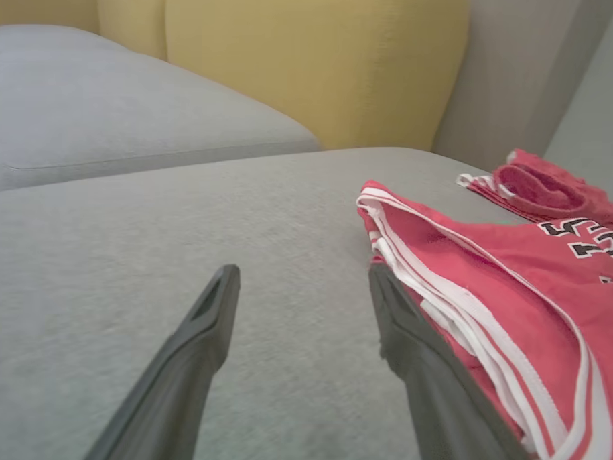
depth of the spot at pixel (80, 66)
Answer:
73.2 cm
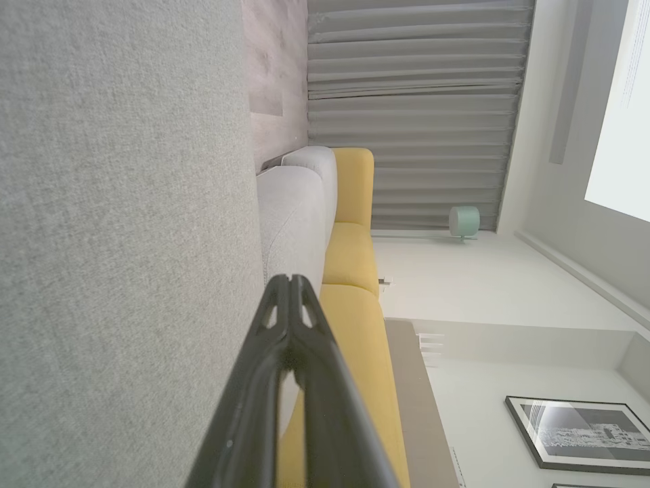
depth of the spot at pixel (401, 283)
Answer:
242.5 cm
